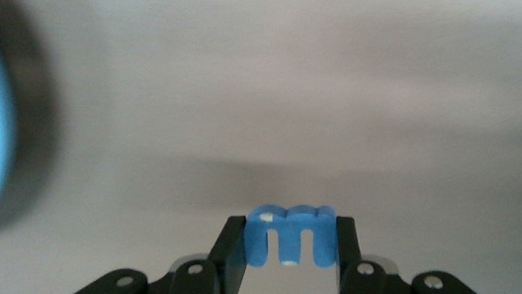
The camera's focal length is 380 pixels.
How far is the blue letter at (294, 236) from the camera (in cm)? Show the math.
True span ≈ 3.6 cm
Edges: (244, 236), (336, 236)
Span in pixels = 336 − 244 = 92 px
Depth = focal length × true span / span in pixels = 380 × 3.6 / 92 = 14.9 cm
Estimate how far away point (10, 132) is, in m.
0.189
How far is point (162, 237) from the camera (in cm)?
22.8
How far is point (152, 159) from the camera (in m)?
0.214
